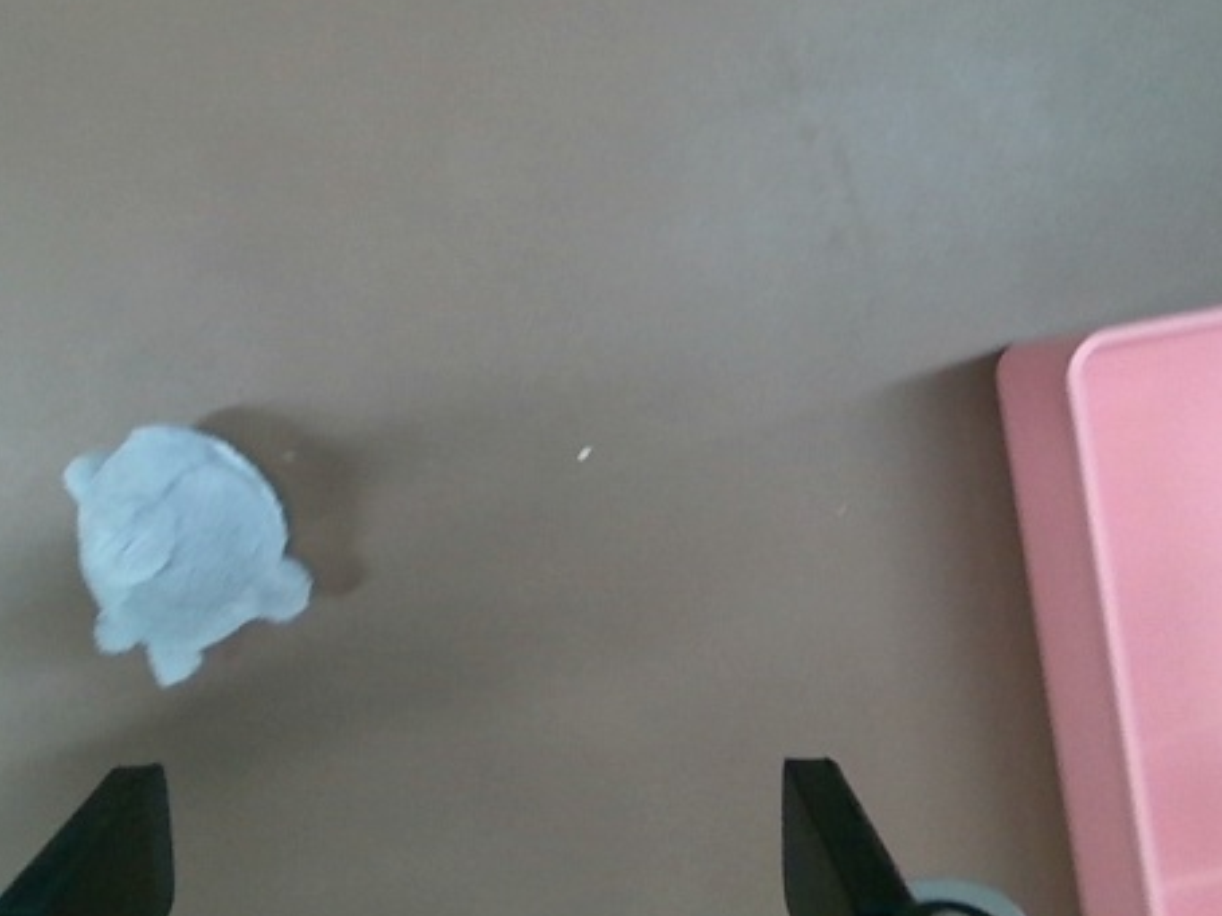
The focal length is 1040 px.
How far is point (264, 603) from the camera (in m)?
0.465
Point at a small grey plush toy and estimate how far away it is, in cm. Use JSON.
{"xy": [183, 533], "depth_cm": 44.2}
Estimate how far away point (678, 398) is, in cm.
45.0
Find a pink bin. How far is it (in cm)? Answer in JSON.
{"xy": [1204, 458], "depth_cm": 43.3}
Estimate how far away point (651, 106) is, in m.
0.438
